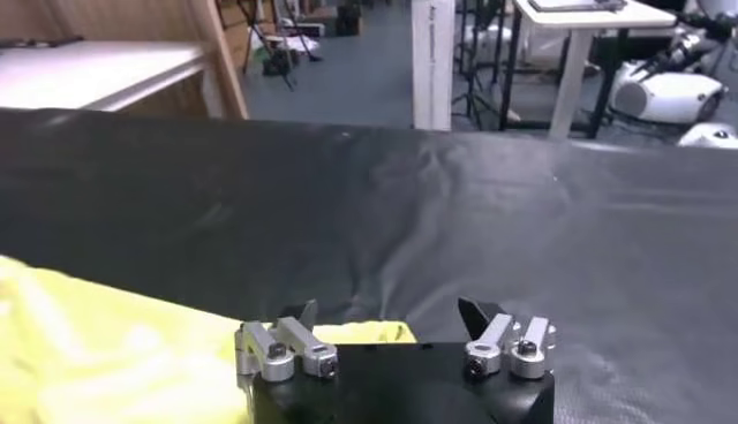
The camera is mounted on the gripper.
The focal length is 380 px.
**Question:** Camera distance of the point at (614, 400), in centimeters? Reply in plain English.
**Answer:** The camera is separated from the point at (614, 400) by 22.9 centimeters.

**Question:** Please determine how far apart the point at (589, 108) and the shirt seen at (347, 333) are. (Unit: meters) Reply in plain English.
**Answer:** The point at (589, 108) and the shirt seen at (347, 333) are 2.888 meters apart.

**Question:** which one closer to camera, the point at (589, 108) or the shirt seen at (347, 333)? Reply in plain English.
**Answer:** Checking the point at (589, 108) against the shirt seen at (347, 333), the one with less depth is the shirt seen at (347, 333).

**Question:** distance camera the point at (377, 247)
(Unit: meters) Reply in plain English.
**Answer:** The distance between the lens and the point at (377, 247) is 0.355 meters.

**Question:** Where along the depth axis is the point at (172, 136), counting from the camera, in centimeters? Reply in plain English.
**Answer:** From the viewpoint of this photo, the point at (172, 136) is 58.8 centimeters away.

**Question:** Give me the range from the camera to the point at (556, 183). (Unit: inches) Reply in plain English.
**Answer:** The point at (556, 183) has a depth from the camera of 16.5 inches.

